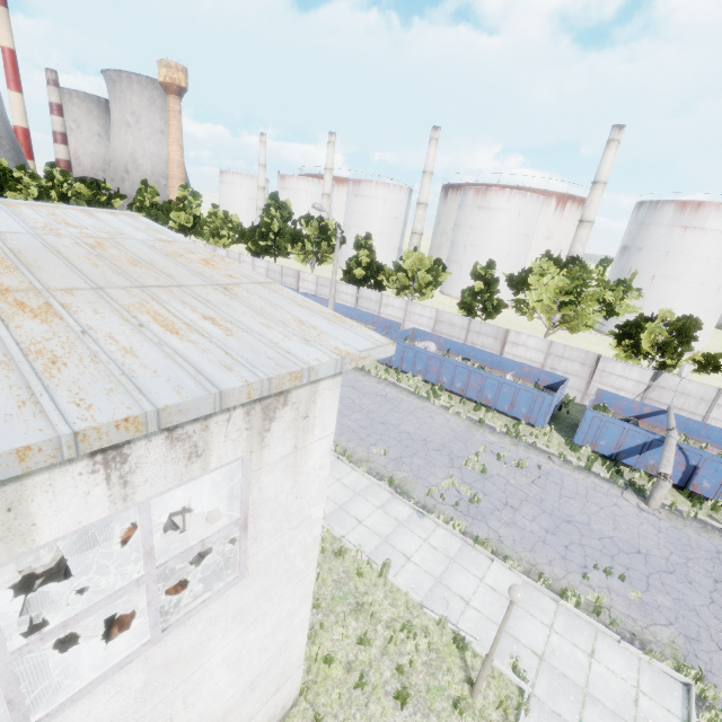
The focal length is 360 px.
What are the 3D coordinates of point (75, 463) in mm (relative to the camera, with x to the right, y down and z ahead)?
(-2157, 770, 2723)

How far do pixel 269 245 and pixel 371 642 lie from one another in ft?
148

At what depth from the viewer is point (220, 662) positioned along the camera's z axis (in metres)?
5.03

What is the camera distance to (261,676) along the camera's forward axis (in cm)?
605

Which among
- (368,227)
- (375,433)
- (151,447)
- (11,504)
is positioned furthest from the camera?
(368,227)

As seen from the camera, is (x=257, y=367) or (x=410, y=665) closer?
(x=257, y=367)

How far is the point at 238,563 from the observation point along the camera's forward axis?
476cm

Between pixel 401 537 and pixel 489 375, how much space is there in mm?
12683

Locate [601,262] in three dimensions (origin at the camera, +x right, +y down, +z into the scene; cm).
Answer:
(1829, -749, 2741)

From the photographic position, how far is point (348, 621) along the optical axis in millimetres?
9367

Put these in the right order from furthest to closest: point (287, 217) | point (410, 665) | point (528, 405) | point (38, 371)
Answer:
1. point (287, 217)
2. point (528, 405)
3. point (410, 665)
4. point (38, 371)

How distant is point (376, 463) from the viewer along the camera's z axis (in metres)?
15.8

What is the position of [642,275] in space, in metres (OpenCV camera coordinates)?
(35.26, -10.67, 45.22)

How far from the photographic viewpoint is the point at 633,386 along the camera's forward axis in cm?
2311

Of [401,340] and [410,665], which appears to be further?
[401,340]

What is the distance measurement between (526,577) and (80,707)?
1152cm

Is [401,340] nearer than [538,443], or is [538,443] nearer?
[538,443]

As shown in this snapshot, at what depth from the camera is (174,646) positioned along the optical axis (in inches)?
166

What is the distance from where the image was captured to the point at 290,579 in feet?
18.9

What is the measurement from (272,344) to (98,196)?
83.7 metres

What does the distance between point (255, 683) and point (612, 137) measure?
6175cm

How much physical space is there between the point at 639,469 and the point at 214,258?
20.8m

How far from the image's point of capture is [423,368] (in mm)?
24703
